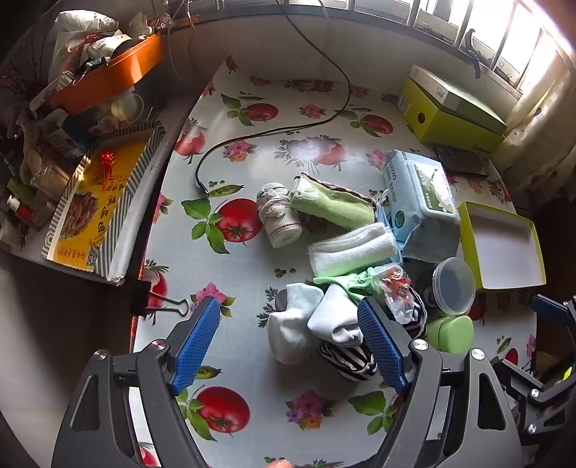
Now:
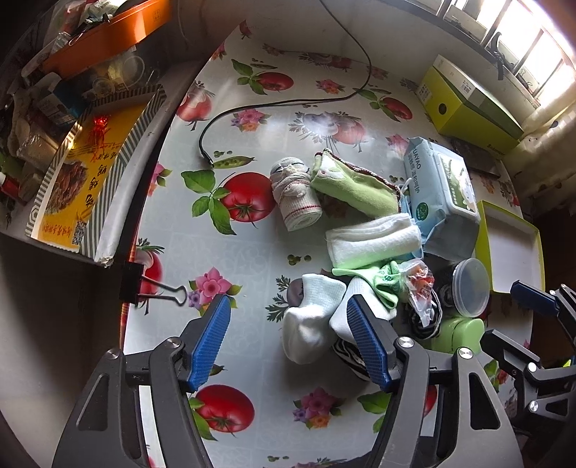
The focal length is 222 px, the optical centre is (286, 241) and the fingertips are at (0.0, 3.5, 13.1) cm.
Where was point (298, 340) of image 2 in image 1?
[281, 340]
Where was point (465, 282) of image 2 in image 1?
[447, 282]
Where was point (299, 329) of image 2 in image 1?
[280, 330]
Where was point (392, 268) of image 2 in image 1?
[368, 273]
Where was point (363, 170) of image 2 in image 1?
[338, 187]
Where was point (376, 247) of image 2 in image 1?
[352, 255]
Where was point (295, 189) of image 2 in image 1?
[275, 210]
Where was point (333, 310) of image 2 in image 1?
[311, 312]
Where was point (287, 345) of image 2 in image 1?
[273, 347]
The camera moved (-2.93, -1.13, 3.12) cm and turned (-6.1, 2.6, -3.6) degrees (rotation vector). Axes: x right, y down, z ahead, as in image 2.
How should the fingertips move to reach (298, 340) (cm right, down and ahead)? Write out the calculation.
In image 1: (281, 340)
Lens distortion: small
Corrected for the turn = (281, 340) rotated by (6.1, -2.6, 3.6) degrees = (266, 312)
Shift in x = 266 − 298 = -32 px
Pixels from centre = 266 − 286 = -20 px
Depth = (focal length × move right − pixels from centre × move ahead) ÷ shift = (222 × (-2.93) − (-20) × 3.12) ÷ (-32) = (-650.46 − (-62.4)) ÷ (-32) = -588.06 ÷ (-32) = 18.4 cm
Right of the camera ≈ 1.1 cm
Down from the camera ≈ 8.8 cm
From the fingertips = (right, down, depth) − fingertips = (1.1, 8.8, 18.4) − (0.0, 3.5, 13.1) = (1.1, 5.3, 5.3) cm
Between the fingers? no
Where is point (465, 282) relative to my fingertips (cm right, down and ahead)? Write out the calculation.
In image 1: (447, 282)
Lens distortion: too large to triangulate
Estimated depth ≈ 18.6 cm
Right of the camera ≈ 20.1 cm
Down from the camera ≈ 4.6 cm
From the fingertips = (right, down, depth) − fingertips = (20.1, 4.6, 18.6) − (0.0, 3.5, 13.1) = (20.1, 1.1, 5.5) cm
Between the fingers? no
